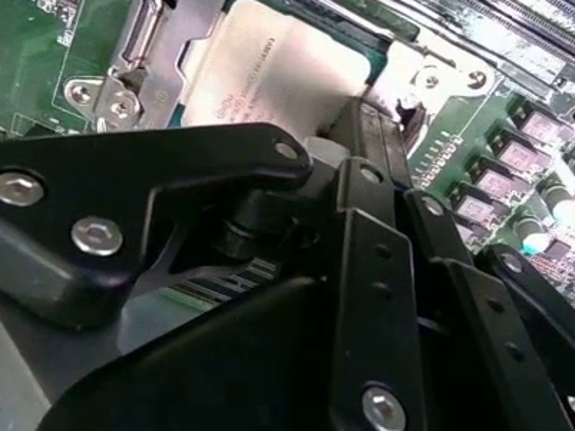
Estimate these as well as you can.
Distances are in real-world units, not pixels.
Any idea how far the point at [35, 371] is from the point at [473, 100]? 12.8 cm
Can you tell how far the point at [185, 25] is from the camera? 14.0 cm
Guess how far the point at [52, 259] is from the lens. 6.8 cm
